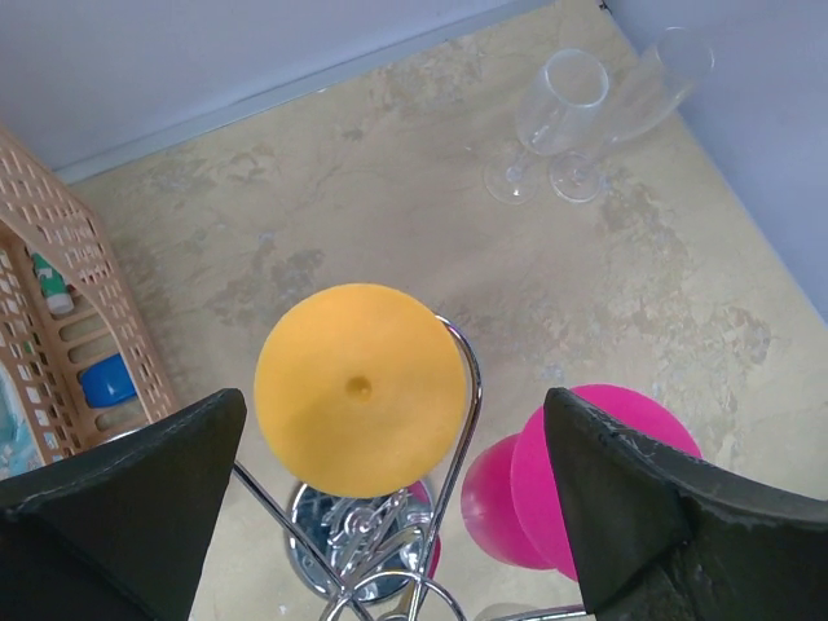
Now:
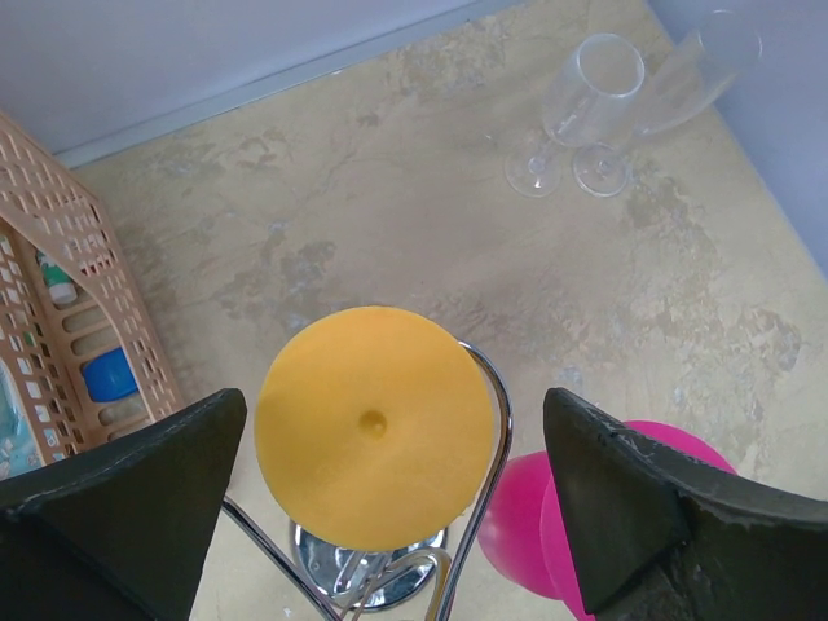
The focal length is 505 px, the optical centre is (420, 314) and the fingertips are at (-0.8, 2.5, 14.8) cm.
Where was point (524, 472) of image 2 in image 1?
[504, 454]
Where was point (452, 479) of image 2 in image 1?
[432, 435]
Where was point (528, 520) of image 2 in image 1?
[506, 494]
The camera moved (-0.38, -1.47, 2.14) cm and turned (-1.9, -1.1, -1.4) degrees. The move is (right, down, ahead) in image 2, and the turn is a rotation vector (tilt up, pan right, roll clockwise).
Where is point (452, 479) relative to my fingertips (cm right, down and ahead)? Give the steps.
Same point in image 1: (432, 435)
Lens distortion: small
Without the rotation = (432, 435) rotated by (1.9, 1.1, 1.4) degrees = (439, 418)
Parallax in y = 418 − 479 = -61 px
Pixels from centre = 418 − 314 = 104 px
Depth = (focal length × move down − pixels from centre × move ahead) / parallax = (505 × (-1.47) − 104 × 2.14) / (-61) = (-742.35 − 222.56) / (-61) = -964.91 / (-61) = 15.8 cm
Right of the camera = (x − centre x) × depth / focal length = (452 − 420) × 15.8 / 505 = 1.0 cm
Down from the camera = (y − centre y) × depth / focal length = (479 − 314) × 15.8 / 505 = 5.2 cm
Offset = (right, down, depth) − fingertips = (1.0, 5.2, 15.8) − (-0.8, 2.5, 14.8) = (1.8, 2.7, 1.0) cm
Between the fingers? no
